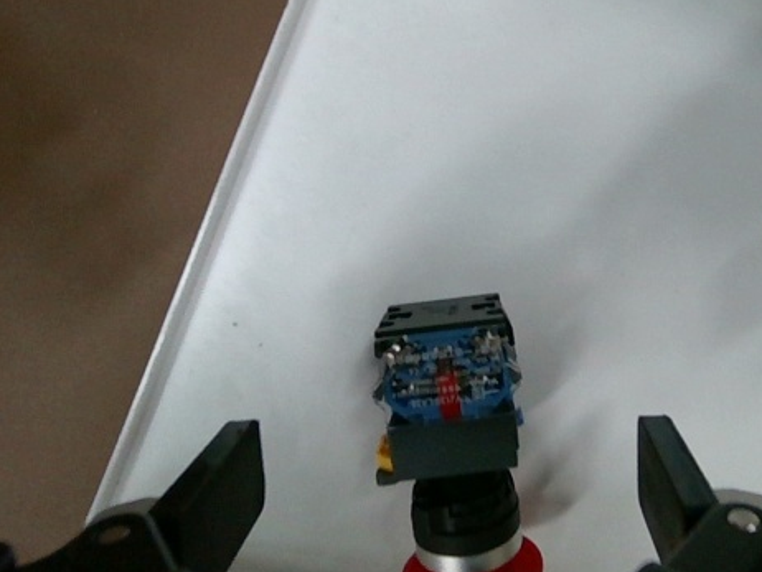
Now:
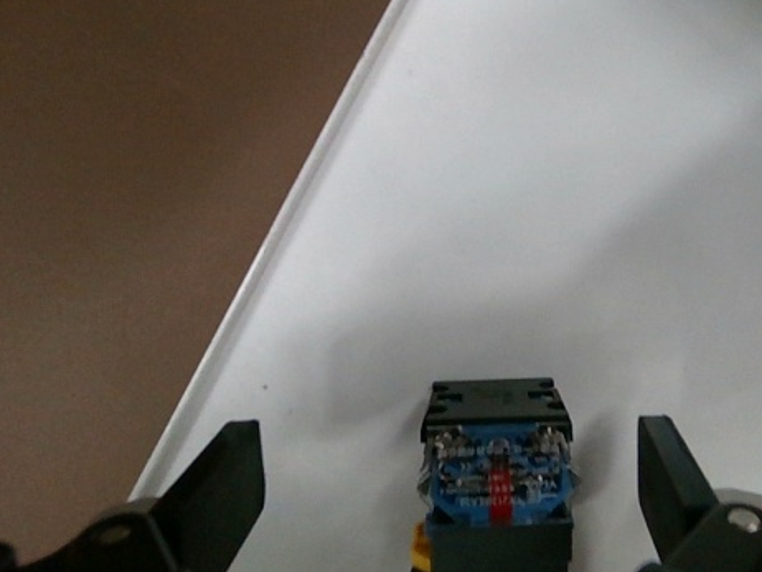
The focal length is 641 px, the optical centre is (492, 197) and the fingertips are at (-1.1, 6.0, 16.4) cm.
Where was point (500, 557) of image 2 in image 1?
[454, 451]
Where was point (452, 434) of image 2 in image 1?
[400, 344]
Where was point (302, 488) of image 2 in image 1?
[278, 411]
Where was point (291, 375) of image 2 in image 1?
[257, 311]
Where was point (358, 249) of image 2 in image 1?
[307, 189]
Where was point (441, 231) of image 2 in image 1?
[383, 166]
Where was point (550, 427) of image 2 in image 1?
[489, 331]
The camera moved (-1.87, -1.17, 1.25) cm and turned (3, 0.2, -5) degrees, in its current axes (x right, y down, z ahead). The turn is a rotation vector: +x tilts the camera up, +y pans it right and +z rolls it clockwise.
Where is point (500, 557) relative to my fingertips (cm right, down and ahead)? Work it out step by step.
Match in image 1: (454, 451)
Lens distortion: small
Corrected for the turn = (454, 451) rotated by (-3, -0.2, 5) degrees = (427, 486)
Disparity in x = 427 - 500 = -73 px
Pixels from centre = 427 - 492 = -65 px
Depth = (focal length * move right - pixels from centre * move ahead) / disparity = (641 * (-1.87) - (-65) * 1.25) / (-73) = (-1198.67 - (-81.25)) / (-73) = -1117.42 / (-73) = 15.3 cm
Right of the camera = (x - centre x) * depth / focal length = (500 - 492) * 15.3 / 641 = 0.2 cm
Down from the camera = (y - centre y) * depth / focal length = (557 - 197) * 15.3 / 641 = 8.6 cm
Offset = (right, down, depth) - fingertips = (0.2, 8.6, 15.3) - (-1.1, 6.0, 16.4) = (1.3, 2.6, -1.1) cm
Between the fingers? no
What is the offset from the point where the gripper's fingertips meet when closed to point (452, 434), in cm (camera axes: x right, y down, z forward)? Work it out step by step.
Match in image 1: (400, 344)
Lens distortion: small
Corrected for the turn = (400, 344) rotated by (-3, -0.2, 5) degrees = (382, 371)
Disparity in x = 382 - 452 = -70 px
Pixels from centre = 382 - 492 = -110 px
Depth = (focal length * move right - pixels from centre * move ahead) / disparity = (641 * (-1.87) - (-110) * 1.25) / (-70) = (-1198.67 - (-137.5)) / (-70) = -1061.17 / (-70) = 15.2 cm
Right of the camera = (x - centre x) * depth / focal length = (452 - 492) * 15.2 / 641 = -0.9 cm
Down from the camera = (y - centre y) * depth / focal length = (434 - 197) * 15.2 / 641 = 5.6 cm
Offset = (right, down, depth) - fingertips = (-0.9, 5.6, 15.2) - (-1.1, 6.0, 16.4) = (0.2, -0.4, -1.2) cm
Between the fingers? yes
